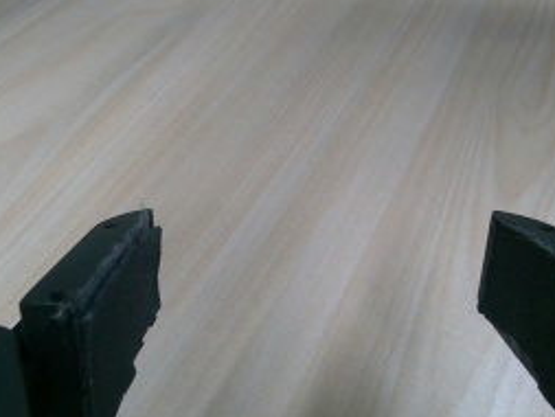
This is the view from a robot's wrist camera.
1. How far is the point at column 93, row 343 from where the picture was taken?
Roughly 70 millimetres.
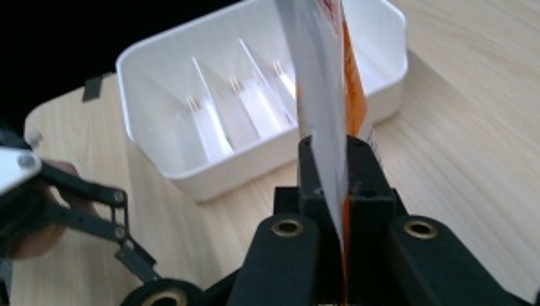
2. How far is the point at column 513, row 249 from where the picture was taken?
Roughly 259 millimetres.
